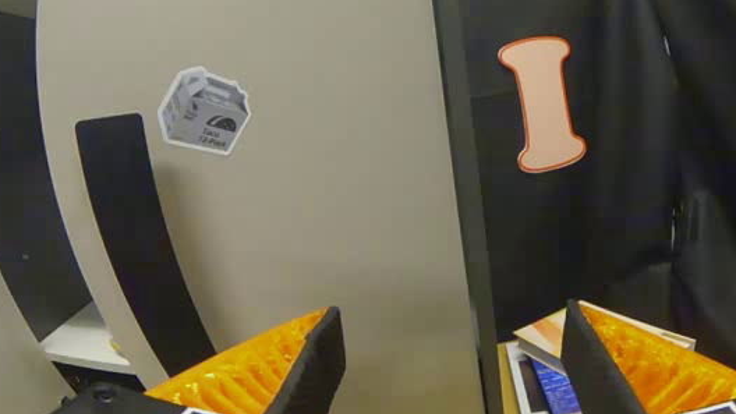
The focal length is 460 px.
Q: In this picture, how far from the camera is pixel (439, 25)? [centimeters] Format: JSON
A: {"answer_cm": 26.3}
Q: Straight-line distance, pixel (439, 25) to pixel (434, 133)? [centimeters] Format: JSON
A: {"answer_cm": 8.2}
Q: Guess how far pixel (406, 301) is from the lens. [centimeters] Format: JSON
A: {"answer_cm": 30.7}
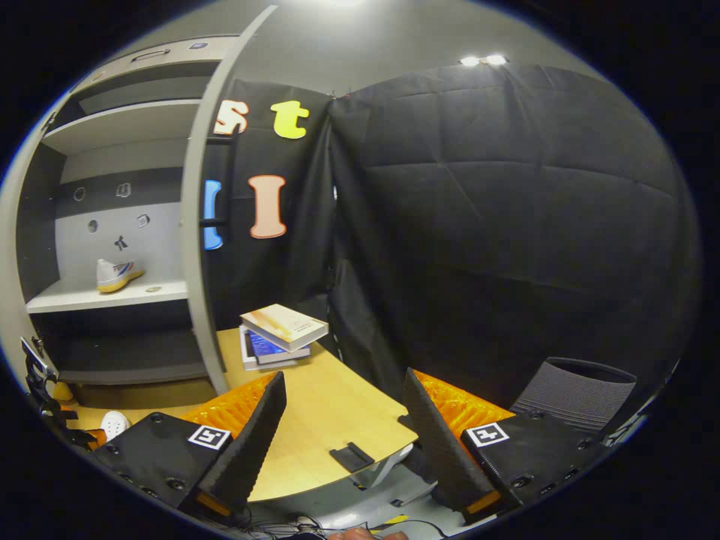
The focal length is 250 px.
Q: In this picture, how far from the camera is pixel (414, 307)? [centimeters] Format: JSON
A: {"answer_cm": 84.5}
Q: Straight-line distance, pixel (207, 229) to pixel (330, 334)? [centimeters] Format: JSON
A: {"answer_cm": 79.8}
Q: Guess how far pixel (510, 226) is from the lens. [centimeters] Format: JSON
A: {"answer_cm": 56.1}
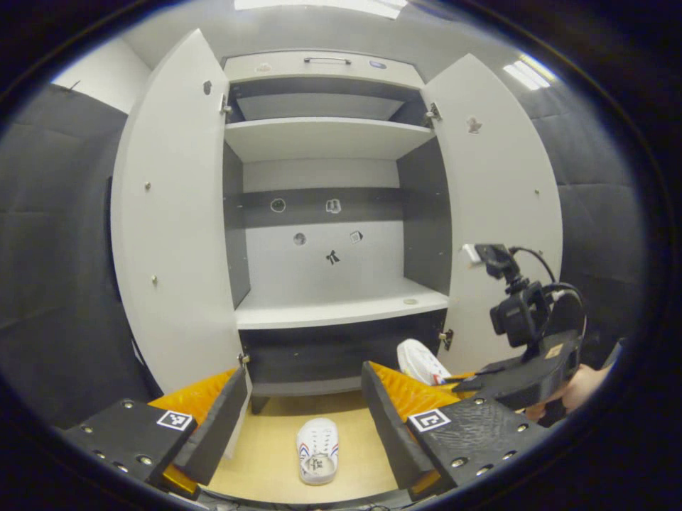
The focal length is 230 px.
Q: In this picture, how far from the camera is pixel (273, 429)? [centimeters] Format: JSON
A: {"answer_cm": 28.4}
Q: Straight-line distance, pixel (456, 314) to pixel (379, 316)? [centimeters] Format: JSON
A: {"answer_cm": 12.4}
Q: Guess how far pixel (470, 240) is from the lens. [centimeters] Format: JSON
A: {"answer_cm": 26.4}
